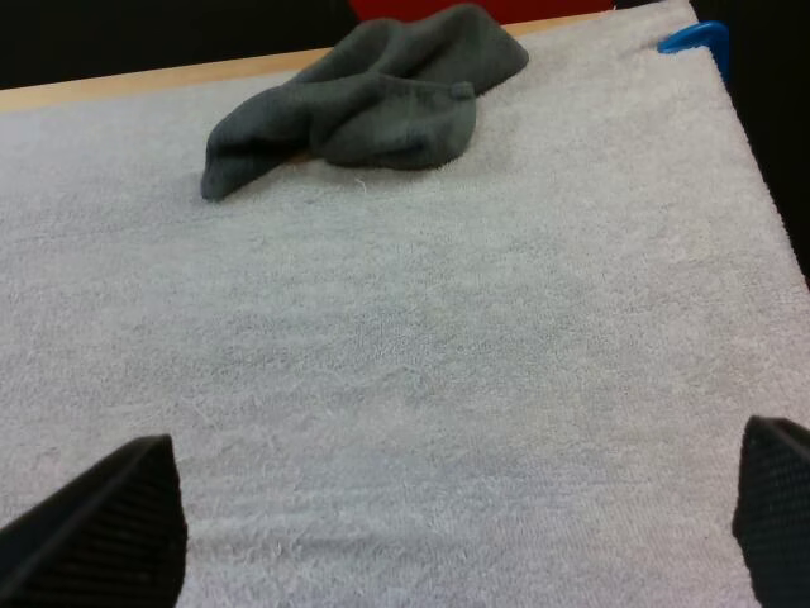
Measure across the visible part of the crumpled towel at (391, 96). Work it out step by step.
True size ~ 23.4 cm
Edge pixels: (216, 126), (515, 75)
Size in the image = sqrt((515 - 216)**2 + (126 - 75)**2) = 303 px
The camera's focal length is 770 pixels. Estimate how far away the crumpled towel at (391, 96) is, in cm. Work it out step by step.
Distance = focal length * true size / size in the image = 770 * 23.4 / 303 = 59.5 cm
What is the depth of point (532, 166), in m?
0.525
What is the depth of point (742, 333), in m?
0.397
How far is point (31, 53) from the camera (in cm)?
82.2
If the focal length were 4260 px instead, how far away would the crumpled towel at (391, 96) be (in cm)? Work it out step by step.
Distance = focal length * true size / size in the image = 4260 * 23.4 / 303 = 329.0 cm
